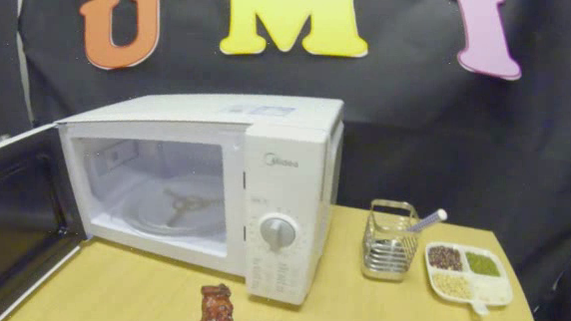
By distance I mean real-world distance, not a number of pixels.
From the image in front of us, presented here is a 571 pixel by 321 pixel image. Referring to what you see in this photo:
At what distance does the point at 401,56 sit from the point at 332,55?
0.537 ft

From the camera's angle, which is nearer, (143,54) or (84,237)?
(84,237)

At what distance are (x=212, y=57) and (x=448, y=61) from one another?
57.3 centimetres

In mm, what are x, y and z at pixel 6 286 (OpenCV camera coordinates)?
(-396, 191, 295)

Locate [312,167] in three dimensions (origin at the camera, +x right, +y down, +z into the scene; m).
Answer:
(0.028, 0.008, 0.323)

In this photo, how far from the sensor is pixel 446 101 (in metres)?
0.69

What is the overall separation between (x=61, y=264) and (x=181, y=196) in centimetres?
28.0

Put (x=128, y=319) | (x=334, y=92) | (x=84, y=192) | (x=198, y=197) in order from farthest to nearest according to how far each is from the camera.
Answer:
(x=334, y=92) > (x=198, y=197) > (x=84, y=192) > (x=128, y=319)

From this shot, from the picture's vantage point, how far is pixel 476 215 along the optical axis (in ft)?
2.44

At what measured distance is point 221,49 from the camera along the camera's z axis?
2.456ft

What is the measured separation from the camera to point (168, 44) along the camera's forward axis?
29.54 inches

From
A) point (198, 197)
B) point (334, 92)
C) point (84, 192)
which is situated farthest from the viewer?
point (334, 92)

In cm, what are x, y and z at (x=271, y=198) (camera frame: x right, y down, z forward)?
(-1.5, 4.7, 34.3)

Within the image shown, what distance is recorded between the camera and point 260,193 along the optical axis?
34.5 centimetres

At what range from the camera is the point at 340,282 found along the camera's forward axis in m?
0.46

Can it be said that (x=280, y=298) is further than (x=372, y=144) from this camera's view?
No

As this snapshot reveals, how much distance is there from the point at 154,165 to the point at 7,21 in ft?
2.66

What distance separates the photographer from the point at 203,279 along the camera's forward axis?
435 mm

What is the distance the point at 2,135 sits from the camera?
30.09 inches

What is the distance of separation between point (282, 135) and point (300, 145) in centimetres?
2.2

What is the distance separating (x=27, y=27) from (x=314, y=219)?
1.07m

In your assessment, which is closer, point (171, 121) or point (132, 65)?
point (171, 121)

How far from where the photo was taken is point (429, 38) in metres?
0.65
